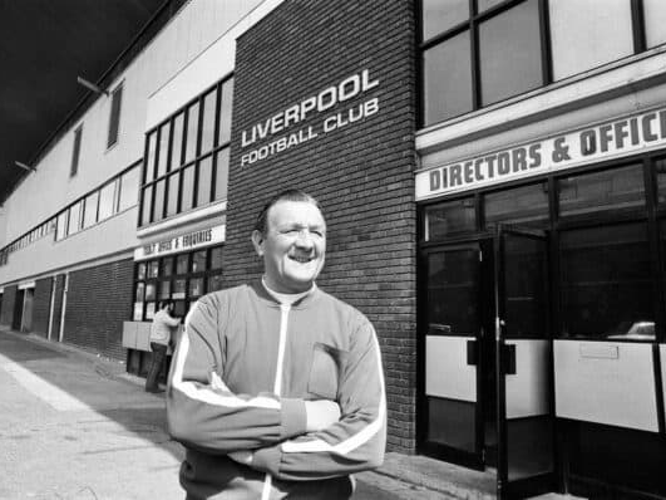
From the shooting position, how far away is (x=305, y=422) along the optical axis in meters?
1.44

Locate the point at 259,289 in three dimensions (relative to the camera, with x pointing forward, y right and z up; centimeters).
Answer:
(169, -24, -13)

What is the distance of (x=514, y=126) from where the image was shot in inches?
203

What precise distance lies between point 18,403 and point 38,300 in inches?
682

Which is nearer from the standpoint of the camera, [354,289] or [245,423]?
[245,423]

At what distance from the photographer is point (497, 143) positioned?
533 centimetres

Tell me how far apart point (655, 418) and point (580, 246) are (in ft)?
4.84

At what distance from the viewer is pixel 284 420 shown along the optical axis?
1411 mm

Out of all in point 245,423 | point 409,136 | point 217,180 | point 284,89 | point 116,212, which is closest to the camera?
point 245,423

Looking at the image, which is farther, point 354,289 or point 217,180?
point 217,180

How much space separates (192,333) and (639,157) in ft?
13.4

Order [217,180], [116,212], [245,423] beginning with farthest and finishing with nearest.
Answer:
1. [116,212]
2. [217,180]
3. [245,423]

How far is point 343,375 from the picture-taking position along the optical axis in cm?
159

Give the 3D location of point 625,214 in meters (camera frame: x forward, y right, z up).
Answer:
(4.35, 2.41, 0.30)

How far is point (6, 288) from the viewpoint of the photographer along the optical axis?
30898 mm

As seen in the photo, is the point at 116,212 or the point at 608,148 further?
the point at 116,212

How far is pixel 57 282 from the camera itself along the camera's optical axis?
20156 millimetres

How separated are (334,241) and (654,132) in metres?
3.65

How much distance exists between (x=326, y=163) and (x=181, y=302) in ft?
17.4

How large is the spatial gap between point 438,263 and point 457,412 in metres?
1.55

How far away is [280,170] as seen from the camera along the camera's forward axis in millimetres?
7915

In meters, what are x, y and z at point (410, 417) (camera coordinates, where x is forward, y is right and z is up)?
(5.49, 0.82, -1.76)

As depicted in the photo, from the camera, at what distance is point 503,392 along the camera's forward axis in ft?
14.0
